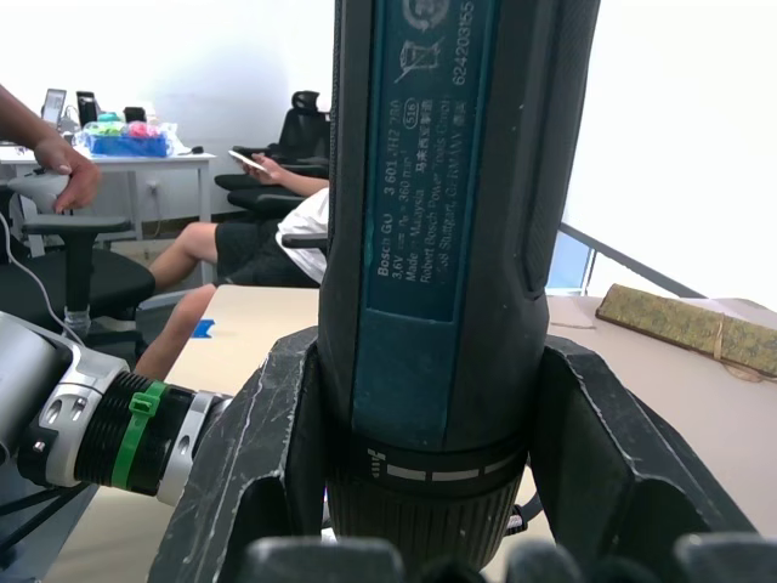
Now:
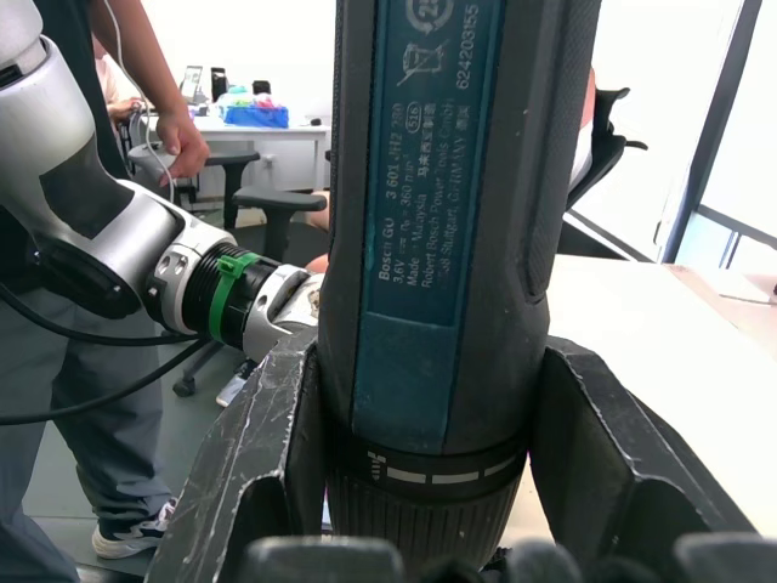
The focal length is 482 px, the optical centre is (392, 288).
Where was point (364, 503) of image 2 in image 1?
on the gripper
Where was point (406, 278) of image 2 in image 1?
moved
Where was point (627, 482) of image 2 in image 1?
on the gripper
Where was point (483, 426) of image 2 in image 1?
on the gripper
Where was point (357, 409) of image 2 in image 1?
on the gripper
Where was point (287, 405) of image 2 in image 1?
on the gripper
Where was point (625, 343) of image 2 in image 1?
hidden
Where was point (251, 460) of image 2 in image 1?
on the gripper
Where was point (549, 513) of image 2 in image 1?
on the gripper
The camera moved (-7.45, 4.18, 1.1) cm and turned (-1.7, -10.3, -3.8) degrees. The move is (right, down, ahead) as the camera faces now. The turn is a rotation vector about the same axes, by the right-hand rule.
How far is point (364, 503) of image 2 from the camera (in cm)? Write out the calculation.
In image 1: it moves with the camera, so can't triangulate
Depth by eye ≈ 8.2 cm
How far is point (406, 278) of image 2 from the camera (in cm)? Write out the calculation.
In image 1: it moved, so can't triangulate
Depth by eye ≈ 6.4 cm
